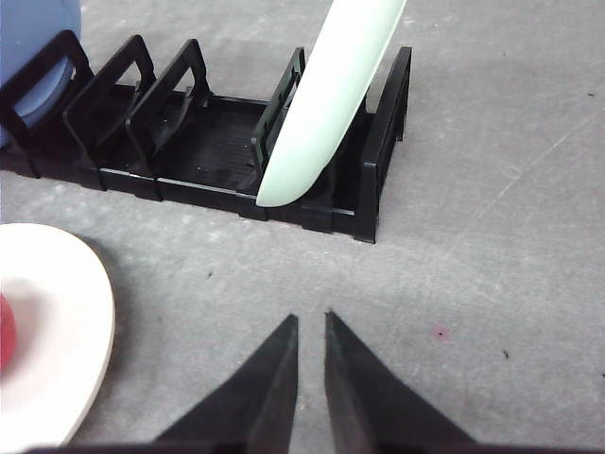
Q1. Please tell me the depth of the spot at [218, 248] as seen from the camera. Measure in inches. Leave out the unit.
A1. 12.4

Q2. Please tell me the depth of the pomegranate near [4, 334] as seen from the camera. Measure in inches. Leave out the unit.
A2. 9.9

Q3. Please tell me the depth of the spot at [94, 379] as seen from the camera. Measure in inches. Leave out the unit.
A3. 9.6

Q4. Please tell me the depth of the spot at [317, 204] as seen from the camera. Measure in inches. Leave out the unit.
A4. 11.7

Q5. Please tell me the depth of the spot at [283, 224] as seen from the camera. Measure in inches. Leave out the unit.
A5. 12.7

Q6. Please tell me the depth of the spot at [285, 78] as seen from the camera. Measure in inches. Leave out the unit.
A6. 12.1

